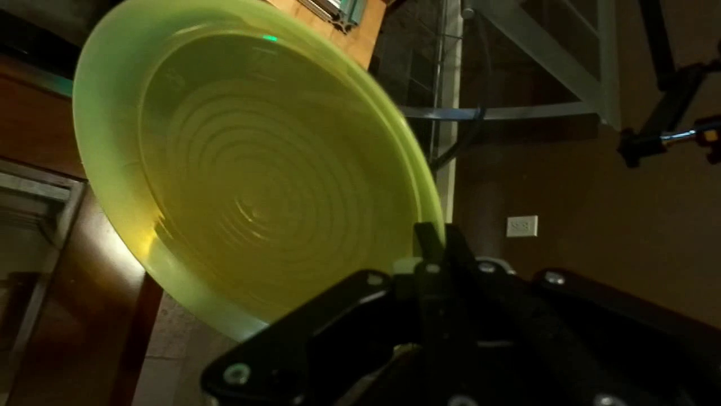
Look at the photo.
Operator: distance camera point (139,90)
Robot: 7.4 in
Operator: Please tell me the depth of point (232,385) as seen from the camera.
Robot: 3.3 in
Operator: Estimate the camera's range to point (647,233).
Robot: 42.2 in
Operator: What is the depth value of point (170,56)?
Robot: 6.8 in
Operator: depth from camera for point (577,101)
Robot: 47.6 in
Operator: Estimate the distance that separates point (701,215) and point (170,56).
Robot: 47.7 in
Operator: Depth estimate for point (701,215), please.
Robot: 39.0 in
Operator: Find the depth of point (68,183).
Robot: 14.4 in
